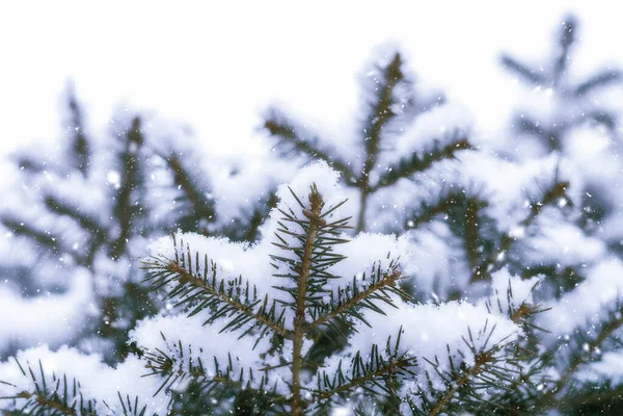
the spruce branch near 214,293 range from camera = 0.37 m
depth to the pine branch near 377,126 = 0.61 m
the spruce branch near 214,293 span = 0.09 m
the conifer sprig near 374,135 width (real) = 0.16 m
